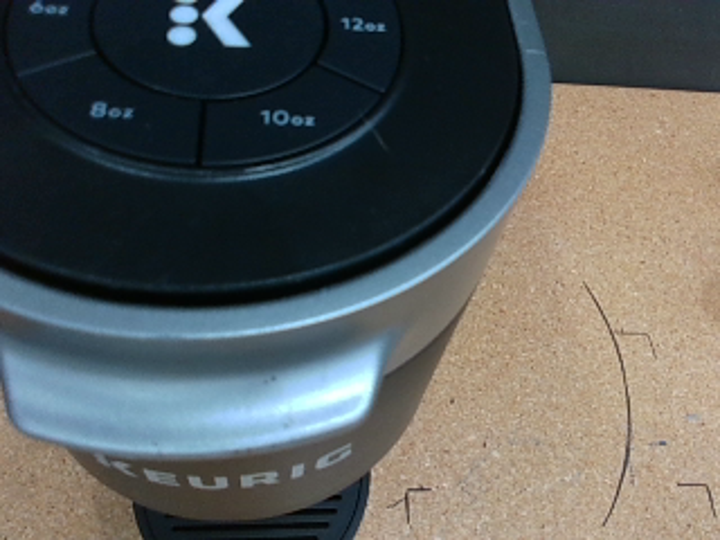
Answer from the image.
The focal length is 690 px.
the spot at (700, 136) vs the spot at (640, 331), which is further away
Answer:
the spot at (700, 136)
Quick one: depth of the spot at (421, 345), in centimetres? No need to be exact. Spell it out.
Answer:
thirteen centimetres
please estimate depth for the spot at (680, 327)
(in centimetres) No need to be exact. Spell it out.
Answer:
forty-six centimetres
